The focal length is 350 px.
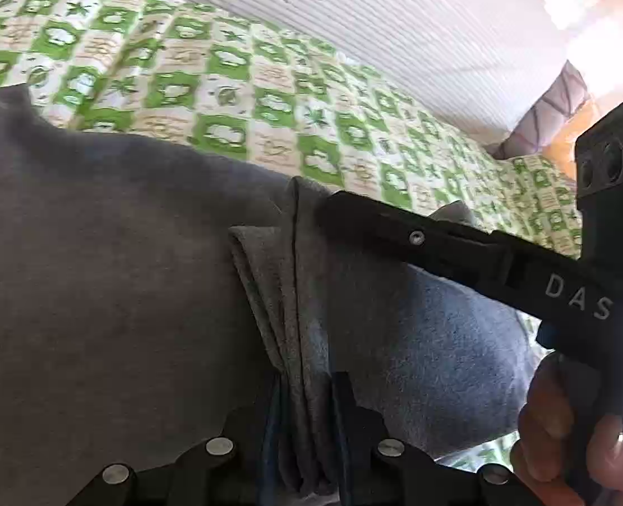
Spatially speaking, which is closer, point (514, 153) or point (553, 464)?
point (553, 464)

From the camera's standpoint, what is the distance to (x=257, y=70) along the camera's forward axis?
271 mm

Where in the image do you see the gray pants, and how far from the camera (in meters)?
(84, 306), 0.115 meters

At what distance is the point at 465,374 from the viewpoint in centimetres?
15.1

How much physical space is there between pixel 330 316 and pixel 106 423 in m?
0.096

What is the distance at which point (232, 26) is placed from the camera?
285 millimetres

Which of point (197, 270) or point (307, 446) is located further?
point (197, 270)

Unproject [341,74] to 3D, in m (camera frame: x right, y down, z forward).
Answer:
(0.034, -0.202, 0.350)

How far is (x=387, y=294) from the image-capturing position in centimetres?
14.2

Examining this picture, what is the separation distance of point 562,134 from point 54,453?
910 mm

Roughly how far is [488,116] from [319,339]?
65.0cm

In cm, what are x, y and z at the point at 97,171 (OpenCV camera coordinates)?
(-10.1, -4.2, 13.9)

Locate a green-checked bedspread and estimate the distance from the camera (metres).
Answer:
(208, 75), 0.239 metres

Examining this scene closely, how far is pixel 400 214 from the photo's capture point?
125 millimetres

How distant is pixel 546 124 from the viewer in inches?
22.74

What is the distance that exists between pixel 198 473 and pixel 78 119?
0.756ft

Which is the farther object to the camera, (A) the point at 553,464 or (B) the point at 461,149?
(B) the point at 461,149

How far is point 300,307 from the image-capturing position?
12.3 centimetres

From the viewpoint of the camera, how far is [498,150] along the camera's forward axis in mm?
651
